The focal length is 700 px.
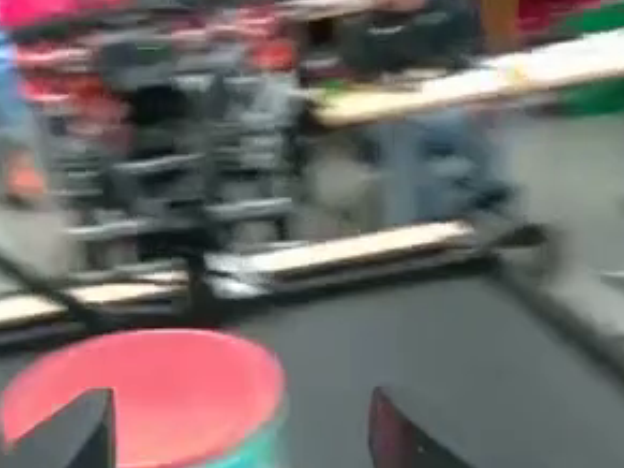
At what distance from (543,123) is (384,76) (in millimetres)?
2452

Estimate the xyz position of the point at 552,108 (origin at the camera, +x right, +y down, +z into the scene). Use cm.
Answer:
(143.2, -75.8, 468.9)

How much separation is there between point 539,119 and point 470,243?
4.27 metres

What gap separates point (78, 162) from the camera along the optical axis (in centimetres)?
243.8

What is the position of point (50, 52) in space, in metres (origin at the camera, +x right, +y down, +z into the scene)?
(-0.917, -0.639, 2.339)

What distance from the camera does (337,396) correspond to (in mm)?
673

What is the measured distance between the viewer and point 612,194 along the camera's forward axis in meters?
3.57

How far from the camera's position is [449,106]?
2445 mm

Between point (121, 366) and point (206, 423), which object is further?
point (121, 366)

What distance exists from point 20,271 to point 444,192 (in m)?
2.44

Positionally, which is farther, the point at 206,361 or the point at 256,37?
the point at 256,37

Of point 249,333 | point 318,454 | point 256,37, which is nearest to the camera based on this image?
point 318,454

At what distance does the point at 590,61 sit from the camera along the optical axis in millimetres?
2644

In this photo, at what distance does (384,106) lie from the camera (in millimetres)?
2477

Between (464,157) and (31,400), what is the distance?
109.12 inches

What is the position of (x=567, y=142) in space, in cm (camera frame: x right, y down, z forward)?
(144.3, -51.7, 443.8)

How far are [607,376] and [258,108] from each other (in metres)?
1.93

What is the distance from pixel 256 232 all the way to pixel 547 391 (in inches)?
79.24

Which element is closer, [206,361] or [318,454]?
[206,361]

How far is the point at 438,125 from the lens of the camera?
2.92 meters

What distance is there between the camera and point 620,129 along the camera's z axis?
4.56 metres

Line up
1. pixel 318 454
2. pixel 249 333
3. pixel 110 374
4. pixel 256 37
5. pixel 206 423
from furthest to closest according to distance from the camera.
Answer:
pixel 256 37, pixel 249 333, pixel 318 454, pixel 110 374, pixel 206 423

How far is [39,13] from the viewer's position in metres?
2.31
